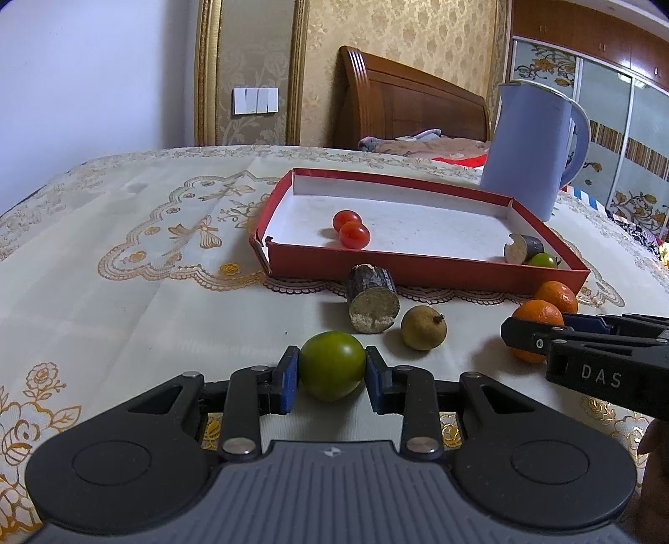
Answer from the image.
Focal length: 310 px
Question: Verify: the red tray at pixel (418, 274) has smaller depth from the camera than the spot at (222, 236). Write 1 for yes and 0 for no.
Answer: 1

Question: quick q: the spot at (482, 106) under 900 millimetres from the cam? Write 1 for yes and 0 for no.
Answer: 0

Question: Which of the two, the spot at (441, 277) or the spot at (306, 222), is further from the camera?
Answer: the spot at (306, 222)

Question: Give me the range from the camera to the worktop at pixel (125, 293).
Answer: Roughly 208 millimetres.

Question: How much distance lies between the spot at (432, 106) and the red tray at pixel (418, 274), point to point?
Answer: About 1741 millimetres, straight-line.

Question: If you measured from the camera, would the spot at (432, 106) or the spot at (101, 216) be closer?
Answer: Should be the spot at (101, 216).

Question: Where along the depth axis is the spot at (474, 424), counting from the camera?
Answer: That's 72 millimetres.

